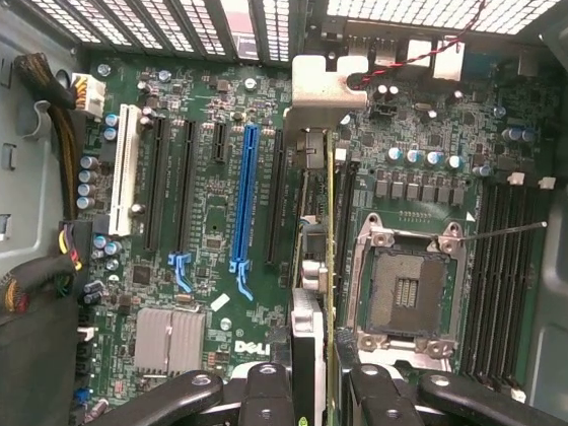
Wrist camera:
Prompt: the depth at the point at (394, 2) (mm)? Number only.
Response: 212

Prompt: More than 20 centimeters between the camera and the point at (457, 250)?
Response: Yes.

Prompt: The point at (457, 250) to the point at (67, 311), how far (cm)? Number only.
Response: 25.4

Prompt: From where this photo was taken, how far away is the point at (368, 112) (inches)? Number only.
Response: 10.7

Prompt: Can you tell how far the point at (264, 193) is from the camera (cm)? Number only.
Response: 27.1

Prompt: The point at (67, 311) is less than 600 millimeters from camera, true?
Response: Yes.

